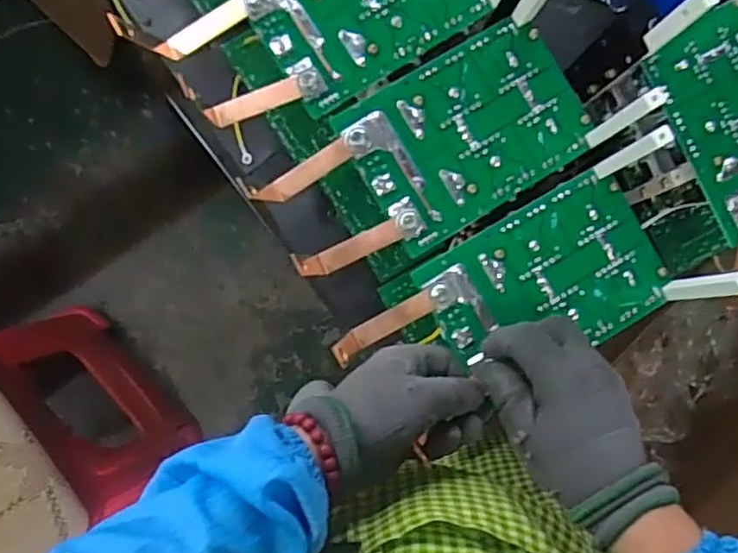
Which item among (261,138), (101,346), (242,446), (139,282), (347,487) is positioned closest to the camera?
(242,446)

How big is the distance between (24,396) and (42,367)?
290mm

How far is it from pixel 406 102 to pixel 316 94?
63mm

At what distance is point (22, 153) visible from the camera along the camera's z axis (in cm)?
127.9

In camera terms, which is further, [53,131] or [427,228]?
[53,131]

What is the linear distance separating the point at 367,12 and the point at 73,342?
787mm

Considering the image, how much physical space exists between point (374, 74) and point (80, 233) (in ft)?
3.282

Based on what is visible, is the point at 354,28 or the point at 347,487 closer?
the point at 347,487

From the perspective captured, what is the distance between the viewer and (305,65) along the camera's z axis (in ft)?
1.528

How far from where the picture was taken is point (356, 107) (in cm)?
46.7

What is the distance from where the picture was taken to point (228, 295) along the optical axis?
1273 millimetres

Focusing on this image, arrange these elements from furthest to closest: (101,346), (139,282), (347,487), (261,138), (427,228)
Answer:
(139,282) → (101,346) → (261,138) → (427,228) → (347,487)

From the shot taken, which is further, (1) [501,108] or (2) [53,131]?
(2) [53,131]

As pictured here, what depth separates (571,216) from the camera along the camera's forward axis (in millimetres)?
475

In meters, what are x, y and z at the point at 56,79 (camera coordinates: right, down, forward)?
(-0.574, -0.362, 1.269)

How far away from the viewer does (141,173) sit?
133.8 centimetres

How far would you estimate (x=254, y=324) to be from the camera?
4.215ft

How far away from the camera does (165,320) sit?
126.4 cm

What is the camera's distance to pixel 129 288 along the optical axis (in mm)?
1262

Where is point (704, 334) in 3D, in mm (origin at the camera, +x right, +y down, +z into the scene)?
(614, 106, 1195)

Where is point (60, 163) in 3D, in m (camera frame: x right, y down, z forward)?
(-0.569, -0.209, 1.270)

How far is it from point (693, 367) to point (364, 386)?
1019mm

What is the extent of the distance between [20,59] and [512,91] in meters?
1.101
